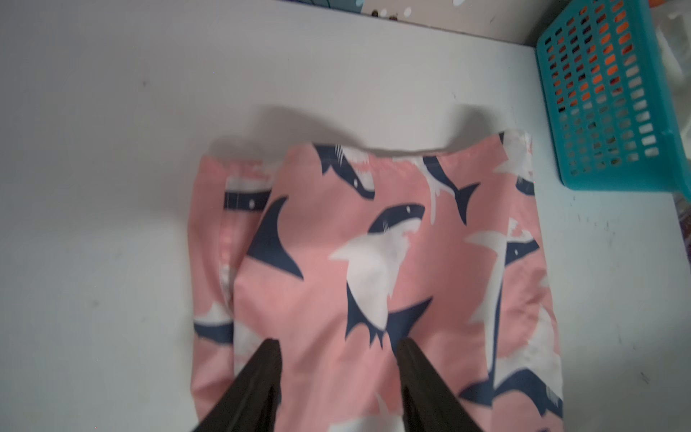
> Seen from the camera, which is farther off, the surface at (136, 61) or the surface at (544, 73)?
My answer is the surface at (544, 73).
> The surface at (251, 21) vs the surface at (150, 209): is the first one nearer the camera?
No.
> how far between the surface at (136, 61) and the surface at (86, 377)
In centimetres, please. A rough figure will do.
The distance is about 20 centimetres.
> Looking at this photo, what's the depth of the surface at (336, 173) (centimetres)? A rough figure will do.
Depth: 18 centimetres.
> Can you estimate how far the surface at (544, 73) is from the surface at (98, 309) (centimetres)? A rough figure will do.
It's about 50 centimetres.
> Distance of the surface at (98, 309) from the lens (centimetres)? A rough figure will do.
The depth is 15 centimetres.
